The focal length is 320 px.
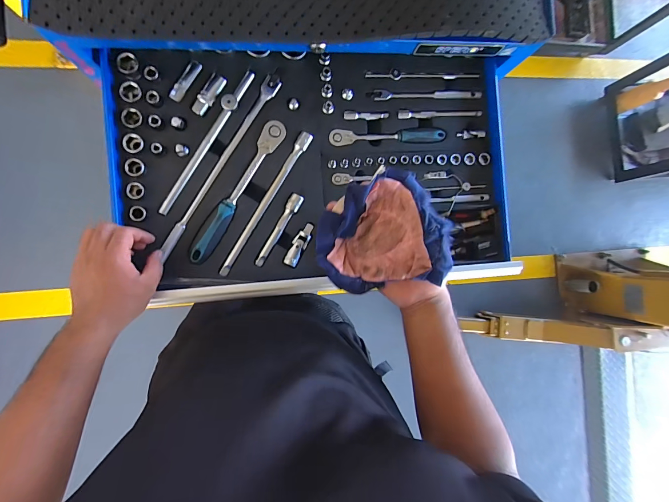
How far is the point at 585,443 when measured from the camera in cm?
179.6

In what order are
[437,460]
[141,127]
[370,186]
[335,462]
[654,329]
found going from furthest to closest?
[654,329] → [141,127] → [370,186] → [437,460] → [335,462]

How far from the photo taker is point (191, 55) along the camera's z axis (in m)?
0.479

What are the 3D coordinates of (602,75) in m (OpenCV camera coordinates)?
(1.291, -0.843, 1.552)

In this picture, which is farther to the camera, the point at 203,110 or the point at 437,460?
the point at 203,110

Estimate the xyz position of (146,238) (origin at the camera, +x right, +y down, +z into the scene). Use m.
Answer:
(-0.252, -0.016, 0.432)

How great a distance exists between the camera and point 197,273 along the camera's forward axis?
1.546ft

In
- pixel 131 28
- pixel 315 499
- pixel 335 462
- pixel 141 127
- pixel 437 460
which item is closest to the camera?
pixel 315 499

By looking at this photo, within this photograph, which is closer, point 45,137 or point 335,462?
point 335,462

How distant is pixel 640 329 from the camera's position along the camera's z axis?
1433 mm

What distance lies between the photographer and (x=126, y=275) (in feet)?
1.289

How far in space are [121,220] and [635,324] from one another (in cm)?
194.0

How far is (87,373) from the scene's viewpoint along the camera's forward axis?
1.164ft

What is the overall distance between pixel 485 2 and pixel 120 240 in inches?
22.21

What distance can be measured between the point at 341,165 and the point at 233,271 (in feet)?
0.766

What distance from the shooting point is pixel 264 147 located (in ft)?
1.616

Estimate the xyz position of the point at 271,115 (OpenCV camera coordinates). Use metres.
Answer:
(-0.097, -0.208, 0.496)

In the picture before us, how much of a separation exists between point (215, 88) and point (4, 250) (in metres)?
1.898

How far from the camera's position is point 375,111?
20.46 inches

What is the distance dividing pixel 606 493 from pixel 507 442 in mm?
2382

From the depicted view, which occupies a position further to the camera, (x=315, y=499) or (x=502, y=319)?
(x=502, y=319)

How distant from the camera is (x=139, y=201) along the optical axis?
45.8cm

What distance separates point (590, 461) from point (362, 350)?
217.2cm
